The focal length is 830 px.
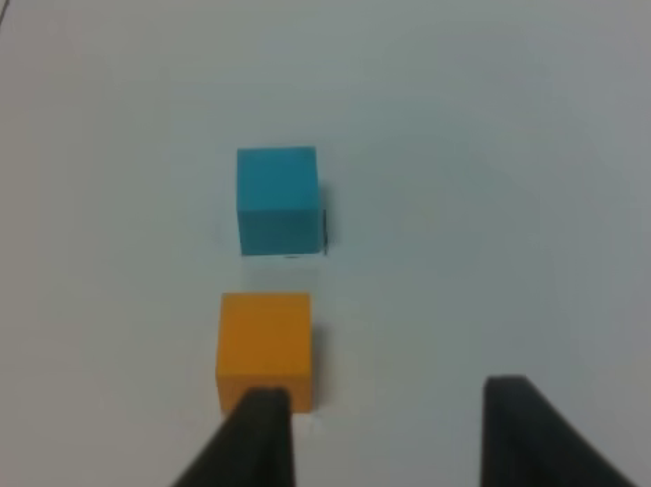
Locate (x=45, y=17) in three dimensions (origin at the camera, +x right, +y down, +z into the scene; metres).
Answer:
(-0.182, -0.147, 0.546)

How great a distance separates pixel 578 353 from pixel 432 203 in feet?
0.368

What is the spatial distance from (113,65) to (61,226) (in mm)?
128

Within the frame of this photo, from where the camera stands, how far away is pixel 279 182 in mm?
408

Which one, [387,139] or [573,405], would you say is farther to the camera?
[387,139]

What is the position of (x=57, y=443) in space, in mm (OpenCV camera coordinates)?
(-34, 25, 109)

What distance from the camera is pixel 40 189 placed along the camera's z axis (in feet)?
1.494

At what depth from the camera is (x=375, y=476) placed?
36.1cm

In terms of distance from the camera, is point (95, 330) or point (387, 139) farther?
point (387, 139)

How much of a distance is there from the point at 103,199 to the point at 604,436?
0.277 meters

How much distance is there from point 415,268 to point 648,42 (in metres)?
0.245

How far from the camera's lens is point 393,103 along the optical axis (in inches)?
19.82

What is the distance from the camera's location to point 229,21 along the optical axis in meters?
0.549

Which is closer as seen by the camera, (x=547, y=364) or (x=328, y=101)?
(x=547, y=364)

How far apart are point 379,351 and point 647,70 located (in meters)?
0.270

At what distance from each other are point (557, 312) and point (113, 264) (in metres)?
0.223

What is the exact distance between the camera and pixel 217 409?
378 mm

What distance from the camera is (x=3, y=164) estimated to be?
18.32 inches

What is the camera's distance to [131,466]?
0.363 meters

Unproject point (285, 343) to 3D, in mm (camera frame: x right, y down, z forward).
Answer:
(-17, 43, 358)

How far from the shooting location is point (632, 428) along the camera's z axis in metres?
0.374
